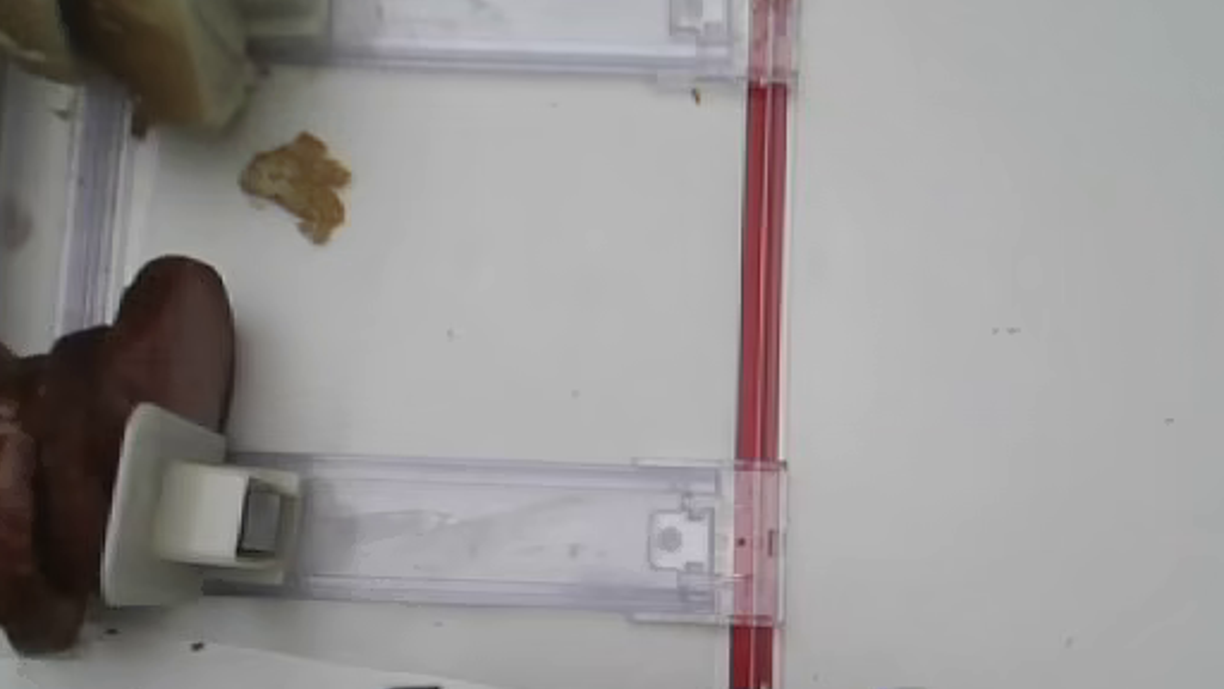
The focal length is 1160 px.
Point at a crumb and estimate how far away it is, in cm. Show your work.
Pixel: (292, 173)
Edges: (266, 153), (344, 211)
Size in the image = √((344 − 266)² + (211 − 153)²) = 97 px
Real size ≈ 2.4 cm
Depth = focal length × real size / size in the image = 1160 × 2.4 / 97 = 28.7 cm
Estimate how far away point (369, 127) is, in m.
0.288
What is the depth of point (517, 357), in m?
0.281
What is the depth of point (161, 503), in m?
0.233
